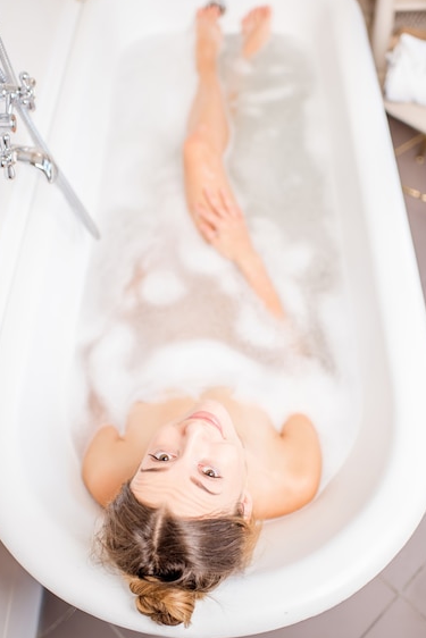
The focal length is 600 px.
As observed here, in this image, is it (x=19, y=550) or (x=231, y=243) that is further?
(x=231, y=243)

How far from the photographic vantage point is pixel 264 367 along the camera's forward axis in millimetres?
1414

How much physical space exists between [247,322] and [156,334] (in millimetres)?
223

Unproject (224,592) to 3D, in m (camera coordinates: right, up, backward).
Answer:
(0.02, -0.41, -0.91)

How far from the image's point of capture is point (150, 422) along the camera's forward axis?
1255 millimetres

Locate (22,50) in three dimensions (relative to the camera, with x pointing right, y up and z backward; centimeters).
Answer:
(-47, 66, -150)

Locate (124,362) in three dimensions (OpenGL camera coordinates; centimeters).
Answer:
(-21, -10, -144)

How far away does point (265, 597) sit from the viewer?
0.89m

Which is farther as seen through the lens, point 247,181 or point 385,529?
point 247,181

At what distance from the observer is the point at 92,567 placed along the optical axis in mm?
942

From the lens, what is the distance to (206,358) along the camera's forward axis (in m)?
1.43

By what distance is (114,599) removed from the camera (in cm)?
91

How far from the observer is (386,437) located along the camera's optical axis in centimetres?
106

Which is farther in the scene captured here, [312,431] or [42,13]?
[42,13]

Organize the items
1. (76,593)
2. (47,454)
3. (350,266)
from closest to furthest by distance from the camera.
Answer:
(76,593) → (47,454) → (350,266)

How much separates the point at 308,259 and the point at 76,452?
0.75 metres

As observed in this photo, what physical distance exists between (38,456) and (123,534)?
11.4 inches

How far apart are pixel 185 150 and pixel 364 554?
3.69 ft

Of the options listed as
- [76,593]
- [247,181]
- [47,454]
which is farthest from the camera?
[247,181]

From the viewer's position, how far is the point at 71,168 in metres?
1.52

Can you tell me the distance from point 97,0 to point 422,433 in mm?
1605

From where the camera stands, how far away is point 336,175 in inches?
63.4

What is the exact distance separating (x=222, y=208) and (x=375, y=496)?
876 millimetres
